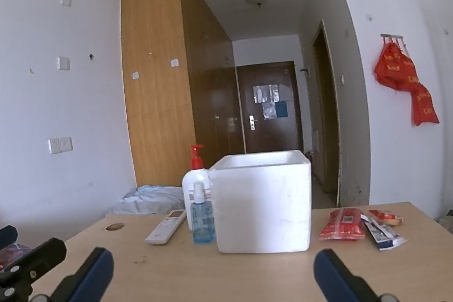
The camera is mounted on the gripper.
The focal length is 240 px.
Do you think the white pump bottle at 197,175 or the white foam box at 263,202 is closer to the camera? The white foam box
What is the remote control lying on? The wooden table.
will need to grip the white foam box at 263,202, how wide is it 17 cm
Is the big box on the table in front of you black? No, it's white.
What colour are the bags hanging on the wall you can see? Red.
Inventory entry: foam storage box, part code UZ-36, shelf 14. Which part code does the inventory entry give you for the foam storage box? The part code for the foam storage box is UZ-36.
